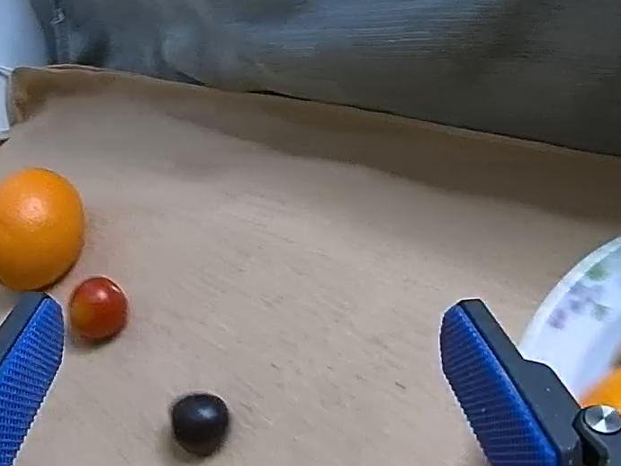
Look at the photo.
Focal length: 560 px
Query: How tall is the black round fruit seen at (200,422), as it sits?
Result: 18 mm
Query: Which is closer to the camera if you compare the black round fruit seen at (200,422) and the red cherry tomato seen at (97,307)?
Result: the black round fruit
